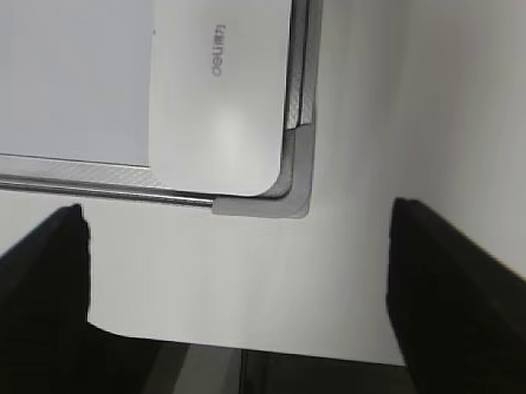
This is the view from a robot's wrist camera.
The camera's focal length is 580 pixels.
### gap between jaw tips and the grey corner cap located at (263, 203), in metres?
0.17

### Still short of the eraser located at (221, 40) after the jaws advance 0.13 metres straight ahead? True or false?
true

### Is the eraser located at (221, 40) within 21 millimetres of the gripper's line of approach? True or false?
true

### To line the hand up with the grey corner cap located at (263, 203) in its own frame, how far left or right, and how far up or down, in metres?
right 0.02, down 0.09

